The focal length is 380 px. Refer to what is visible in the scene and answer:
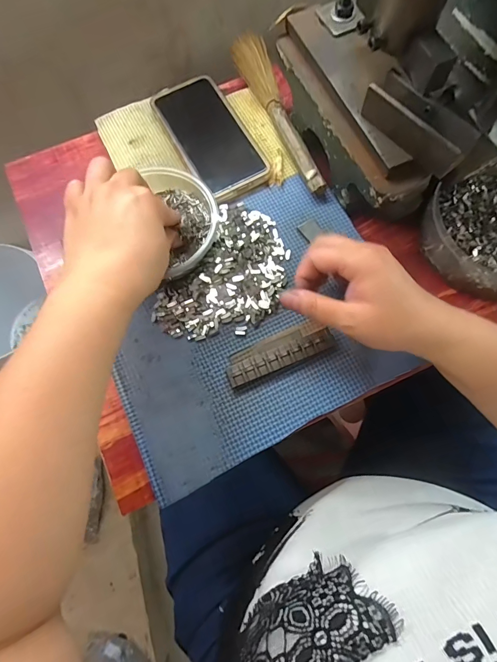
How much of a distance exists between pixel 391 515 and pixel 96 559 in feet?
2.736

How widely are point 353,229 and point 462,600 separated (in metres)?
0.307

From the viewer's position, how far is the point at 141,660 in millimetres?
822

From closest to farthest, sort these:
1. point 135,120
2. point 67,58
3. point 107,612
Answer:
point 135,120 → point 67,58 → point 107,612

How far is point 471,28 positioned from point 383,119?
4.98 inches

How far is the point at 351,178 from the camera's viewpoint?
346mm

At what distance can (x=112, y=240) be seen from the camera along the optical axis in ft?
0.829

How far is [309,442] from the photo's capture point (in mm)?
1066

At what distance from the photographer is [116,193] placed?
27.2 centimetres

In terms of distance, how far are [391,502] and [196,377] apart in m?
0.220

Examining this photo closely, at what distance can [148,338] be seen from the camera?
1.159 ft

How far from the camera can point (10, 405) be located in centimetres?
20.4

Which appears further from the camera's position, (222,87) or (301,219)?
(222,87)

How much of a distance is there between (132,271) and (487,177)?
373mm

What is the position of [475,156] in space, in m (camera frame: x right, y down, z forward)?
(0.195, -0.150, 0.323)

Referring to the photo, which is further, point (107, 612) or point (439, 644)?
point (107, 612)

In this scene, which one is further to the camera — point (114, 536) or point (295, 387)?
point (114, 536)

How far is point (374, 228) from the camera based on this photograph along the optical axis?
1.273 feet

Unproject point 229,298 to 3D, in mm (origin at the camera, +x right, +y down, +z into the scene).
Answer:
(-18, -30, 353)

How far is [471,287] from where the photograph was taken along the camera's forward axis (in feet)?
1.143

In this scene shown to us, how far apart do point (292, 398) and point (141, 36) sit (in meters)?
0.552

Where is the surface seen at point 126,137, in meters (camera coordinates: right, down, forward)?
(-0.138, -0.220, 0.425)

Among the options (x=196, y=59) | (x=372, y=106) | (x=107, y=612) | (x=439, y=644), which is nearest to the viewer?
(x=439, y=644)
